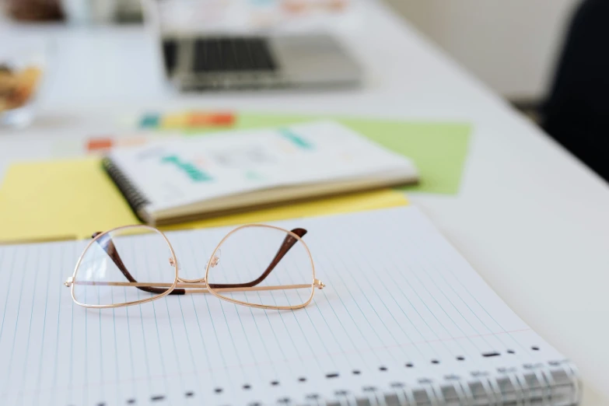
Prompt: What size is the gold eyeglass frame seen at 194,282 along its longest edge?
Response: roughly 5.7 inches

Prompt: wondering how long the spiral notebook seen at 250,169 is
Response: roughly 8.2 inches

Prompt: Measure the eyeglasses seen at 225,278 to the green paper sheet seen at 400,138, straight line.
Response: roughly 10.6 inches

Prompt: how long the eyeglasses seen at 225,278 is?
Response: roughly 5.7 inches

